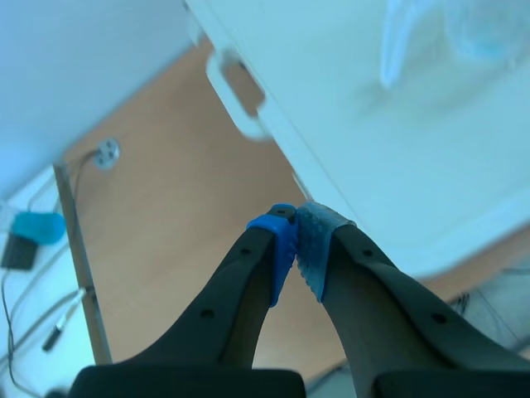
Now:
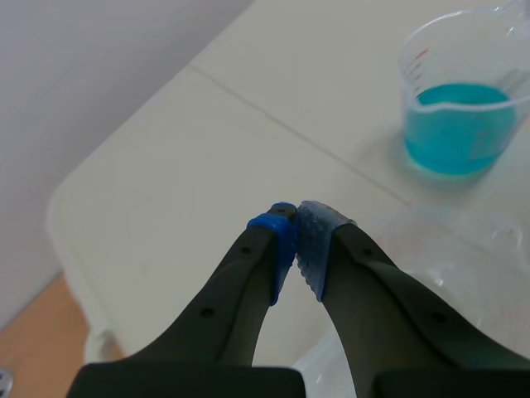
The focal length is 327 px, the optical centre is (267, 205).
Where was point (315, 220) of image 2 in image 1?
on the gripper
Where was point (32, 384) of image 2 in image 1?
[130, 155]
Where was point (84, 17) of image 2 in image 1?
out of view
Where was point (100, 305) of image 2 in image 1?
[218, 38]
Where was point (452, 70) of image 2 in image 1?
out of view
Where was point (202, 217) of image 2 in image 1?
out of view
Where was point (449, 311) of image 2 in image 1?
on the gripper
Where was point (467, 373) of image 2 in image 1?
on the gripper
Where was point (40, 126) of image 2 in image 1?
out of view
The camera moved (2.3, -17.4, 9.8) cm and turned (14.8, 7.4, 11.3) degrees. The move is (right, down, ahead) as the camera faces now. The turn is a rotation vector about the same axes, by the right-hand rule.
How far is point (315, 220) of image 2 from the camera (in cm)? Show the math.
In image 1: it moves with the camera, so can't triangulate
Depth ~ 11.6 cm
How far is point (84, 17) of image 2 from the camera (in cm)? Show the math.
In image 1: out of view, so can't triangulate
Depth ~ 45.0 cm
